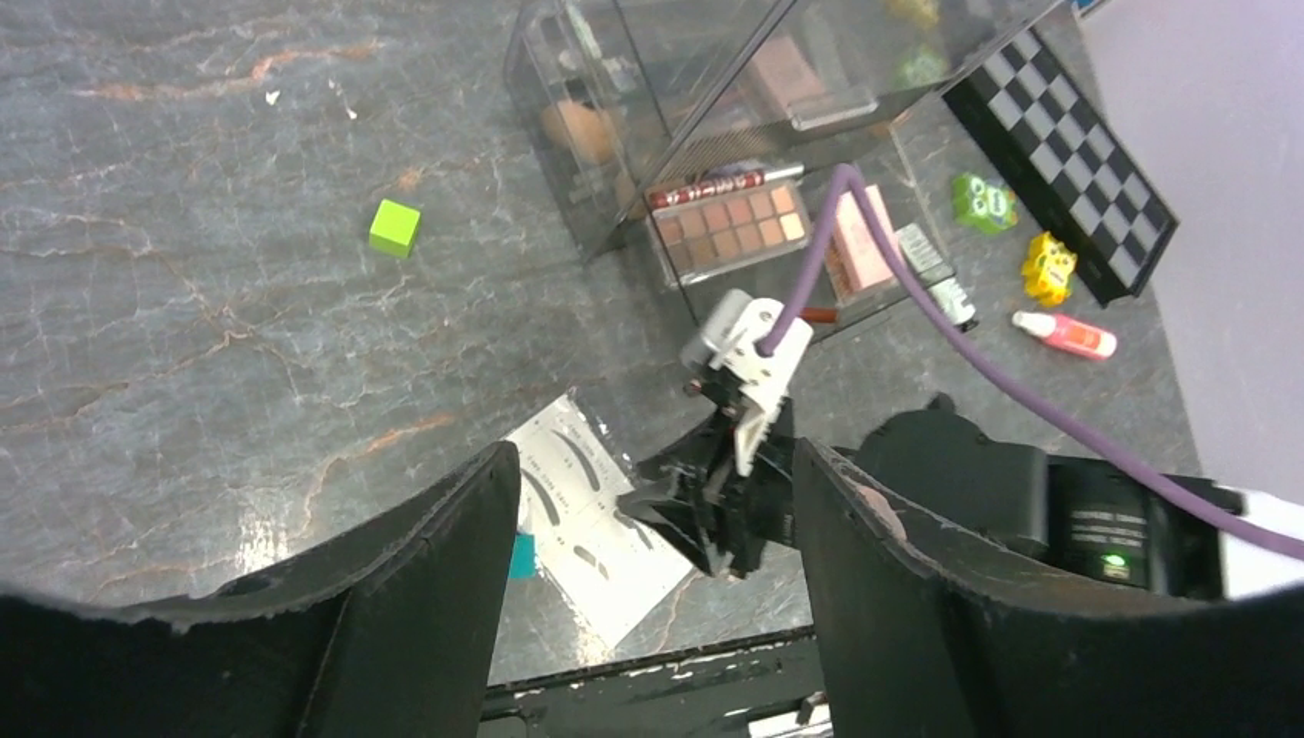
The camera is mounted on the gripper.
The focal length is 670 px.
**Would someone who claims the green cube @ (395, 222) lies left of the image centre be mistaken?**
no

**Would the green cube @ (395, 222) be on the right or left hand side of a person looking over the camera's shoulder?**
left

